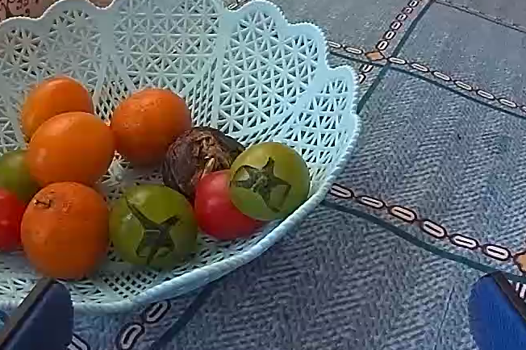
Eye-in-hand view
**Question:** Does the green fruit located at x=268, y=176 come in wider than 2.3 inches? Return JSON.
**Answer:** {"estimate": false}

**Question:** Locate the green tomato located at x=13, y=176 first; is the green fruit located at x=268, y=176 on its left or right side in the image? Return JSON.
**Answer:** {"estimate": "right"}

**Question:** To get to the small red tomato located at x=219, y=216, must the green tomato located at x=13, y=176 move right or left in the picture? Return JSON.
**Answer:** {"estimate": "right"}

